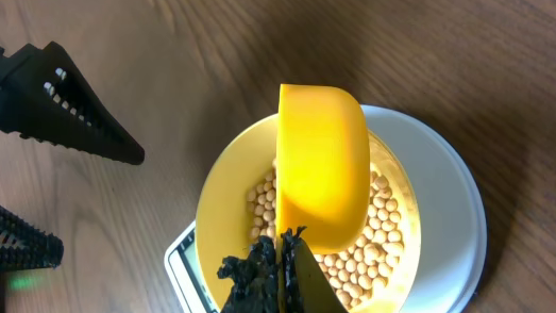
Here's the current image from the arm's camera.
The scale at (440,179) is positioned to the gripper's right.
In the wrist camera view, aligning the jaws with the bright yellow scoop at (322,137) takes a move of 0.018 m right and 0.025 m up.
The scale has a depth from the camera of 0.183 m.
The bowl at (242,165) sits 0.204 m from the camera.
The bowl is positioned to the gripper's left.
For the fingertips to be even with the bright yellow scoop, the arm must advance 0.035 m.
